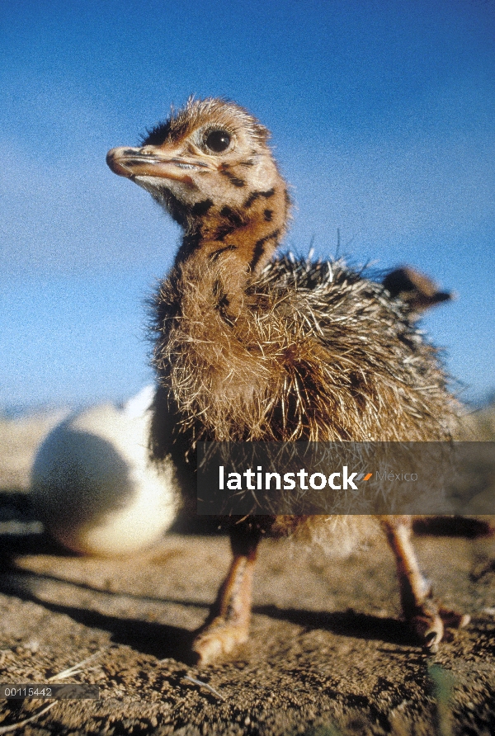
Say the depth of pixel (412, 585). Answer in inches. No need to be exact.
20 inches
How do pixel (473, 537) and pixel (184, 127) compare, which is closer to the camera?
Pixel (184, 127)
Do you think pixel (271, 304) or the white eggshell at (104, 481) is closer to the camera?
Pixel (271, 304)
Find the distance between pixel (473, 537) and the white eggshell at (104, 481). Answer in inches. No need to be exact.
13 inches
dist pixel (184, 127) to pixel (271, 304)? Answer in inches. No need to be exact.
6 inches
